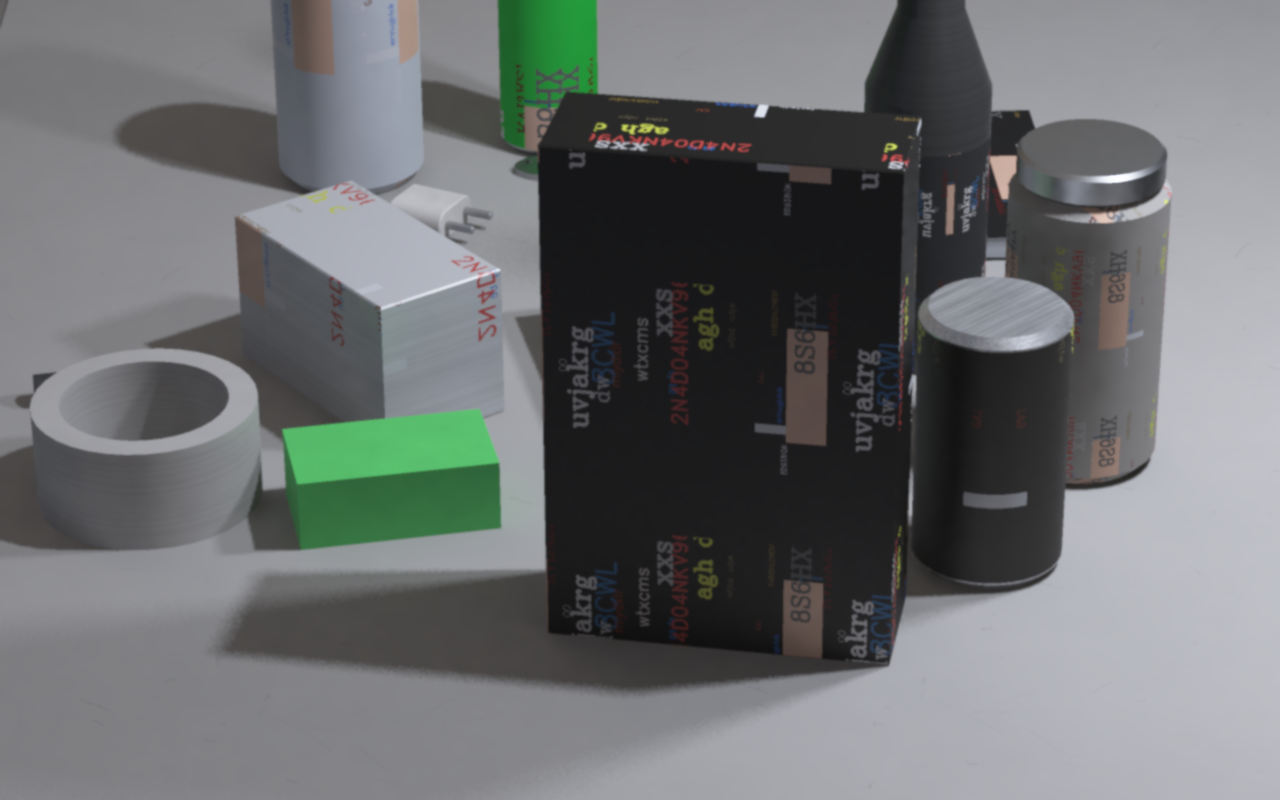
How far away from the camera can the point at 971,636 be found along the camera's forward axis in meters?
1.62

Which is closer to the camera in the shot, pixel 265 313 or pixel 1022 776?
pixel 1022 776

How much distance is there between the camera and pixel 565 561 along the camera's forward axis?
5.261 ft

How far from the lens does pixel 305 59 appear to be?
1.98 metres

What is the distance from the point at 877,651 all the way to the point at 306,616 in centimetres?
24.6

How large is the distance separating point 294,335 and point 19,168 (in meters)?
0.31

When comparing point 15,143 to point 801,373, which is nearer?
point 801,373

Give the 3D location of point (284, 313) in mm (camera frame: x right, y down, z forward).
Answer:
(-168, -41, 1806)

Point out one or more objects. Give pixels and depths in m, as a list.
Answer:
- box [727,373]: 1.548 m

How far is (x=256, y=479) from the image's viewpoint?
171.6cm

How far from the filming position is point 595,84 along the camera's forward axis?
6.735 feet

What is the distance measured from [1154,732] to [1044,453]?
0.457 feet

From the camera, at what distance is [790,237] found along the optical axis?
1514 millimetres

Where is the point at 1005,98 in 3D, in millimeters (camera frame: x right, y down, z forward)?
(203, -168, 2123)

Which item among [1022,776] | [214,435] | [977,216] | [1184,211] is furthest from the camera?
[1184,211]

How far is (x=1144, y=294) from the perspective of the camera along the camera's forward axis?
1.69m

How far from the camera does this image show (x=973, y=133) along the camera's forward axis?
1.78m

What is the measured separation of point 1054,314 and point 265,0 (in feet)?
2.56
